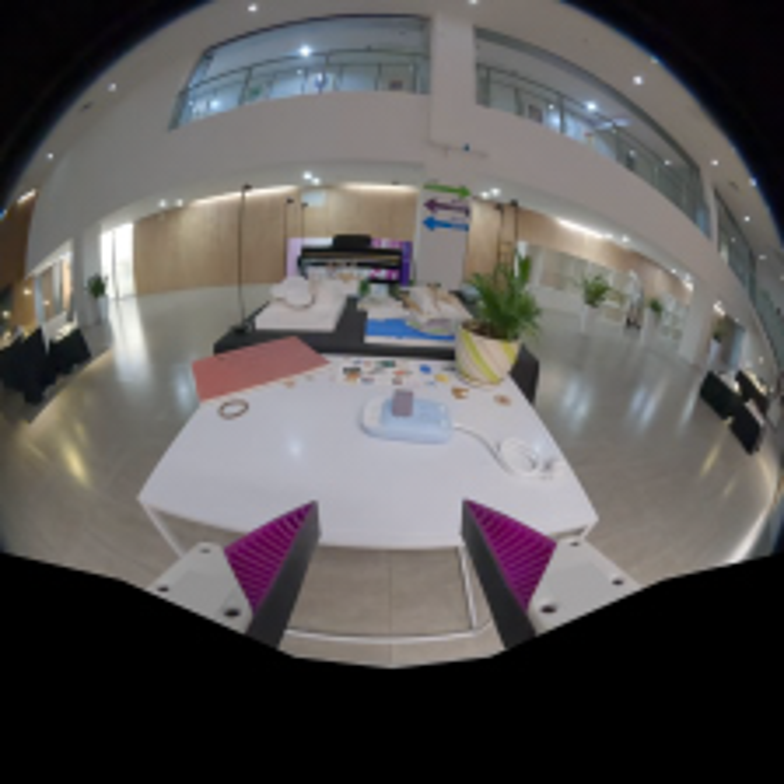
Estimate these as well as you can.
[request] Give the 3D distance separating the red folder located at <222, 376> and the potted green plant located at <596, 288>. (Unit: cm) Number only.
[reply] 558.8
